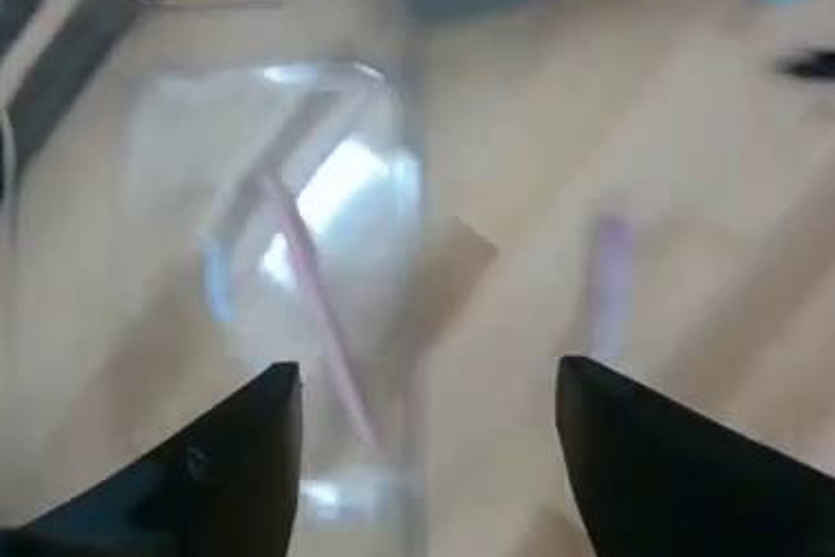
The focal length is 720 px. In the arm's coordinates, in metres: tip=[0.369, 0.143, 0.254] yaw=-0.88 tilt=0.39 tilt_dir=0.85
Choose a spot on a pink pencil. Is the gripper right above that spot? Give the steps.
Pink pencil: pixel (318, 313)
Going straight down, the gripper lands at: (414, 321)
Offset right in the picture ≈ -0.048 m
Offset up in the picture ≈ 0.005 m
Picture right, in the arm's axes = (cos(yaw), sin(yaw)) = (cos(-0.88), sin(-0.88)) = (0.637, -0.771)
Picture up, in the arm's axes = (-sin(yaw), cos(yaw)) = (0.771, 0.637)
Move = offset right × picture right + offset up × picture up = -0.048 × (0.637, -0.771) + 0.005 × (0.771, 0.637) = (-0.027, 0.040) m
Target = tip + move = (0.369, 0.143) + (-0.027, 0.040) = (0.342, 0.183) m
Distance to move = √((-0.027)² + 0.040²) = 0.048 m
Lined up (within 0.02 m)? 0.048 ≥ 0.02, so no
